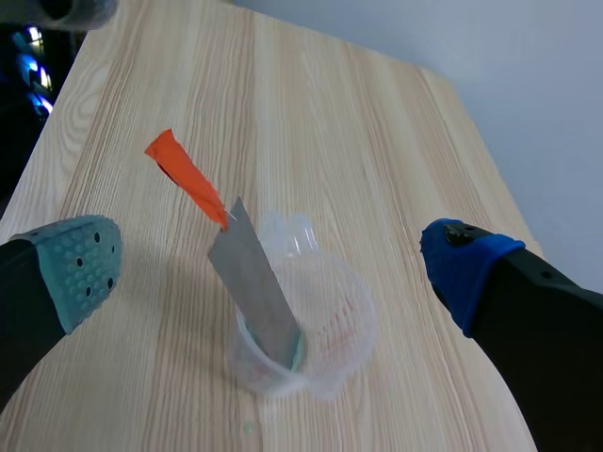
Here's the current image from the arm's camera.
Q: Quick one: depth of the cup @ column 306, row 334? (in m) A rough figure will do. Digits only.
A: 0.31
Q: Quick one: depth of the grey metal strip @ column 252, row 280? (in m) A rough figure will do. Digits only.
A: 0.22
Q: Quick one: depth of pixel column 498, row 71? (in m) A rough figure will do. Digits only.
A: 0.67
